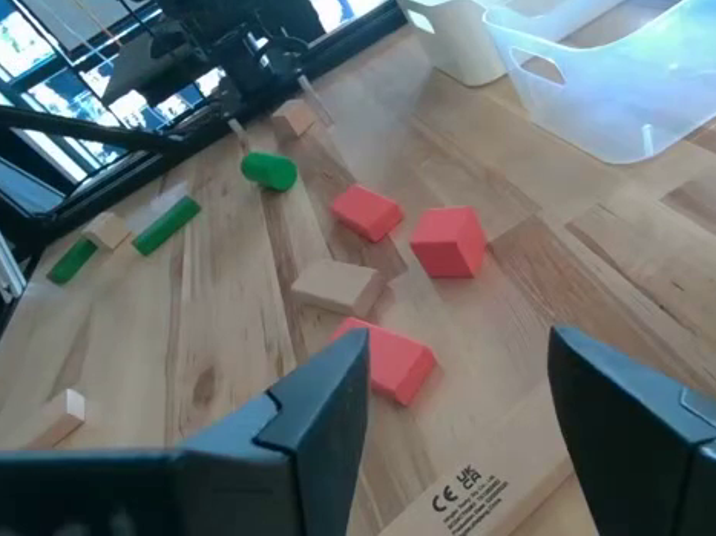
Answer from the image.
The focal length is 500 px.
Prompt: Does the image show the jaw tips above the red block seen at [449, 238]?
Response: No.

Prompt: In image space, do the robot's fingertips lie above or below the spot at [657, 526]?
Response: In the image, the robot's fingertips are above the spot at [657, 526].

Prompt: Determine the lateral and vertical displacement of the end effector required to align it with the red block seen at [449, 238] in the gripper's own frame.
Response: Move the gripper 0.7 centimeters right and 2.9 centimeters down.

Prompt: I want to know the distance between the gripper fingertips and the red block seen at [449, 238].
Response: It measures 16.9 centimeters.

